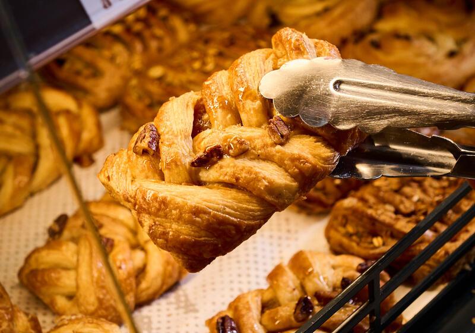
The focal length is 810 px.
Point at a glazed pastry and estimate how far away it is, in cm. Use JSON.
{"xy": [223, 158], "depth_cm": 36.0}
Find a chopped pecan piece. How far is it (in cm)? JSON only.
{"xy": [208, 156], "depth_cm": 35.9}
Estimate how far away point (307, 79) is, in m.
0.37
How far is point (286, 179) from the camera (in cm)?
35.8
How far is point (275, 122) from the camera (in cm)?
36.5
